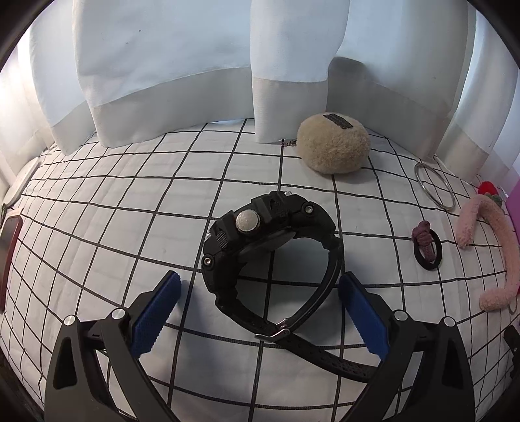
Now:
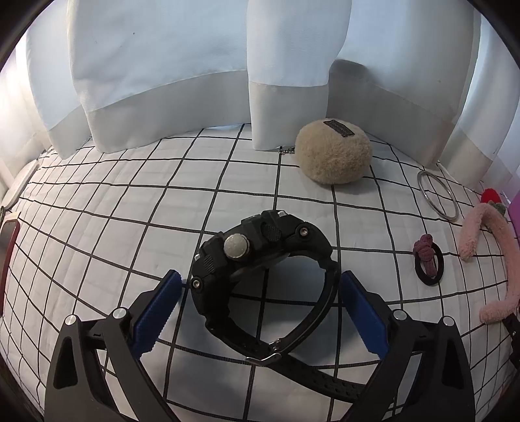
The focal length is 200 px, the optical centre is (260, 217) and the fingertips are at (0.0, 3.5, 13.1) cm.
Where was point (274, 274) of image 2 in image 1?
[279, 256]
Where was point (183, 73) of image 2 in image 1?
[189, 69]
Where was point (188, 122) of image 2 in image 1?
[193, 116]
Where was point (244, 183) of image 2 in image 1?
[249, 173]
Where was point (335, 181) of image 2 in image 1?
[335, 170]
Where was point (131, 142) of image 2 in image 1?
[136, 137]
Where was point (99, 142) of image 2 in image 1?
[104, 137]
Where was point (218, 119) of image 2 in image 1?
[222, 114]
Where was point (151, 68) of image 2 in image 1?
[158, 65]
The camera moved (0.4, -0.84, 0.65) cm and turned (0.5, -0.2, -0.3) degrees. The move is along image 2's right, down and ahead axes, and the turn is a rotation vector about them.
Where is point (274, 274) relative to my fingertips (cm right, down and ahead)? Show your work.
Same point in image 1: (279, 256)
Lens distortion: small
Corrected for the turn = (279, 256) rotated by (-0.5, 0.2, 0.3) degrees = (280, 258)
Disparity in y = 258 - 274 = -16 px
Pixels from centre = 258 - 217 = 41 px
Depth = (focal length * move down - pixels from centre * move ahead) / disparity = (200 * (-0.84) - 41 * 0.65) / (-16) = (-168 - 26.65) / (-16) = -194.65 / (-16) = 12.2 cm
Right of the camera = (x - centre x) * depth / focal length = (274 - 260) * 12.2 / 200 = 0.9 cm
Down from the camera = (y - centre y) * depth / focal length = (274 - 217) * 12.2 / 200 = 3.5 cm
Offset = (right, down, depth) - fingertips = (0.9, 3.5, 12.2) - (0.0, 3.5, 13.1) = (0.9, 0.0, -0.9) cm
Would the fingertips close on that exact spot? yes
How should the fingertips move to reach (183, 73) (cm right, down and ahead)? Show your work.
Same point in image 1: (189, 69)
Lens distortion: too large to triangulate
Depth ~ 16.6 cm
Right of the camera ~ -8.5 cm
Down from the camera ~ -15.9 cm
Offset = (right, down, depth) - fingertips = (-8.5, -15.9, 16.6) - (0.0, 3.5, 13.1) = (-8.5, -19.4, 3.5) cm
Would the fingertips close on that exact spot? no
